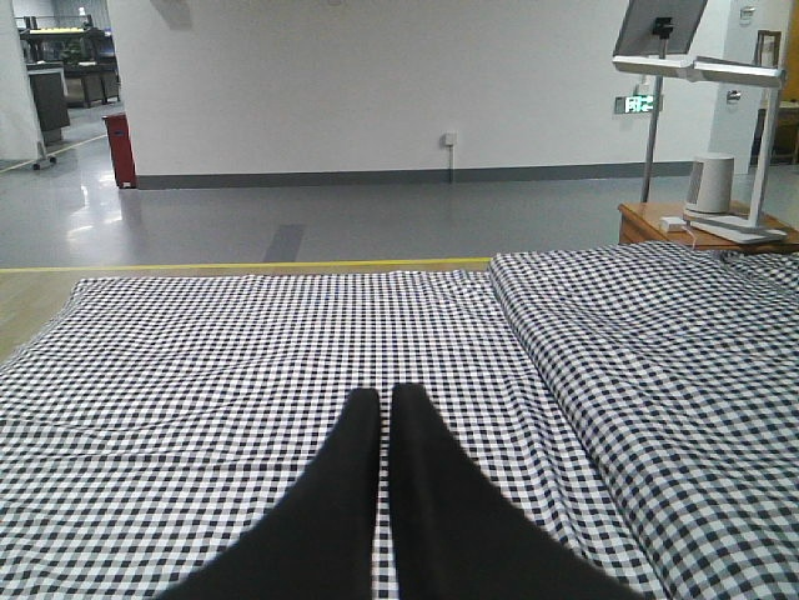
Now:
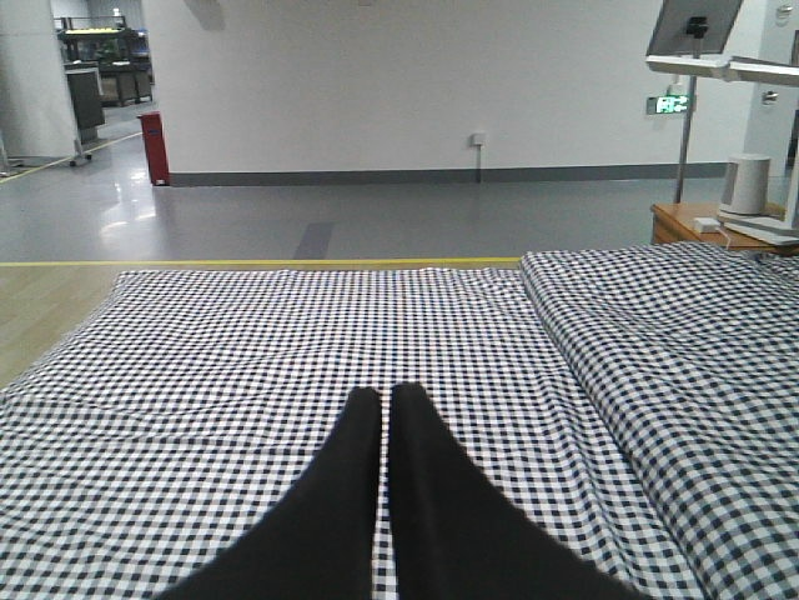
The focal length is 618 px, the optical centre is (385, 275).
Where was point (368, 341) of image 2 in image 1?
[335, 348]
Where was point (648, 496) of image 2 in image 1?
[615, 504]
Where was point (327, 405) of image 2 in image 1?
[291, 416]
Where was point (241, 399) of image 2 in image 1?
[201, 412]
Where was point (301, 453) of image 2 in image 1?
[263, 468]
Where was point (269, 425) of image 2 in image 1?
[229, 439]
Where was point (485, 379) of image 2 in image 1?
[453, 385]
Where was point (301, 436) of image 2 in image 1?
[263, 450]
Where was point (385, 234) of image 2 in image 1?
[357, 235]
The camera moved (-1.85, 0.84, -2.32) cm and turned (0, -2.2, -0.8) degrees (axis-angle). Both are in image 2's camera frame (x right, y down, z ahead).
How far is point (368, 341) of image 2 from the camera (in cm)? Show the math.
Match in image 1: (335, 348)
Lens distortion: small
Without the rotation = (335, 348) rotated by (0, 2.2, 0.8) degrees = (358, 347)
Disparity in x = 358 - 368 = -10 px
Pixels from centre = 358 - 385 = -27 px
Depth = (focal length × move right - pixels from centre × move ahead) / disparity = (618 × (-1.85) - (-27) × (-2.32)) / (-10) = (-1143.3 - 62.64) / (-10) = -1205.94 / (-10) = 120.6 cm
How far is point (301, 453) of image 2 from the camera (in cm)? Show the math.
Match in image 1: (263, 468)
Lens distortion: small
Without the rotation = (263, 468) rotated by (0, 2.2, 0.8) degrees = (285, 465)
Disparity in x = 285 - 301 = -16 px
Pixels from centre = 285 - 385 = -100 px
Depth = (focal length × move right - pixels from centre × move ahead) / disparity = (618 × (-1.85) - (-100) × (-2.32)) / (-16) = (-1143.3 - 232) / (-16) = -1375.3 / (-16) = 86.0 cm
